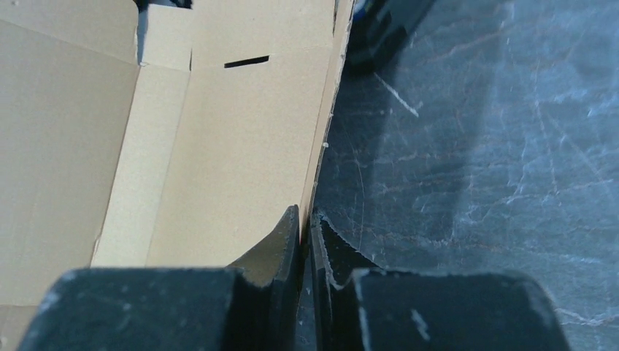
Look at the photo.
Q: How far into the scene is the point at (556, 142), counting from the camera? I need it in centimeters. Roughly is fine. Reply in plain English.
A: I'd estimate 20 cm.
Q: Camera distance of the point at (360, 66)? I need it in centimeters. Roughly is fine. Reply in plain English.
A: I'd say 23 cm.
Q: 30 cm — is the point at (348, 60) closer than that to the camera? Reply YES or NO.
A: YES
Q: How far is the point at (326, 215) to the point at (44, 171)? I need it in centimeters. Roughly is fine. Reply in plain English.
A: Roughly 26 cm in a straight line.
